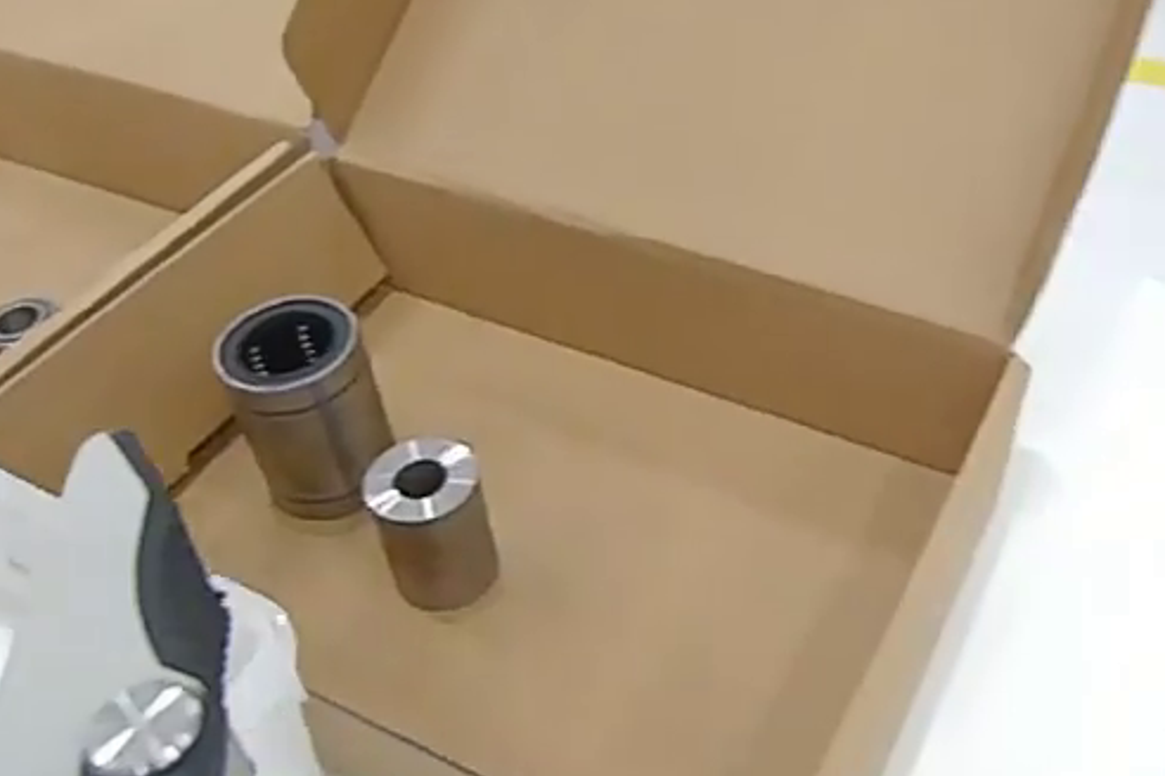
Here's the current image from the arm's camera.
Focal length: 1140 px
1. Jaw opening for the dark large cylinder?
Looks like 47mm.
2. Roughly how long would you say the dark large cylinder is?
Roughly 83mm at its longest.
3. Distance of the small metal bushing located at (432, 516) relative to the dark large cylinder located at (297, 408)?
66mm or so.
